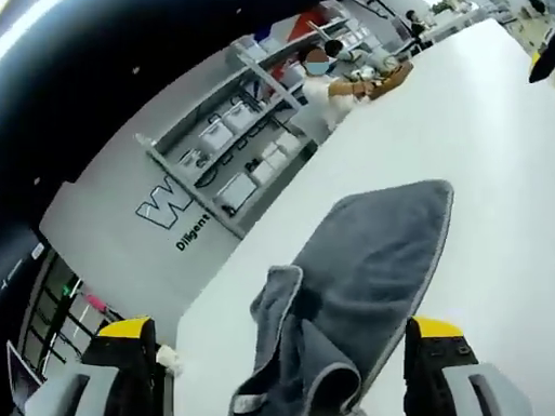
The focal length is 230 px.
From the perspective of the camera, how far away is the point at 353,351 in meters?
0.224

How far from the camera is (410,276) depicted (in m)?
0.246

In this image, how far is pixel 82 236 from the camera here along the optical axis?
196.7 centimetres

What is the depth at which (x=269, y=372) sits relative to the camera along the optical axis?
0.876ft

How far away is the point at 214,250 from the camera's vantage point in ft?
8.776

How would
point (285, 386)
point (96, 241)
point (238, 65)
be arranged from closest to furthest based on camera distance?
1. point (285, 386)
2. point (96, 241)
3. point (238, 65)

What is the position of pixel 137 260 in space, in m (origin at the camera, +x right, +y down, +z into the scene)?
(-1.626, 0.595, 2.259)

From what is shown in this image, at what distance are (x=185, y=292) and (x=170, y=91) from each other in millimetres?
2636

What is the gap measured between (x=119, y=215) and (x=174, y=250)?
0.812 meters

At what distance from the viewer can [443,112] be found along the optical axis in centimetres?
45.3

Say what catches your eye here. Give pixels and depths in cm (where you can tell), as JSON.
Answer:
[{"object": "grey towel", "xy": [359, 309], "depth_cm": 27.1}, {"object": "white table", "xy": [512, 157]}]

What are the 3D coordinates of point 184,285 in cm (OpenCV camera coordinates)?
(-110.9, 91.3, 245.1)

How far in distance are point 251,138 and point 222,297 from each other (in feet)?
8.384

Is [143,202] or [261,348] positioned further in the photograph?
[143,202]

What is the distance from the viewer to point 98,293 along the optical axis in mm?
1937

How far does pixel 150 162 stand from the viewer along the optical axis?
2.465 m

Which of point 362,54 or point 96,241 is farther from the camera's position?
point 96,241

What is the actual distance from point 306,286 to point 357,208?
204 mm
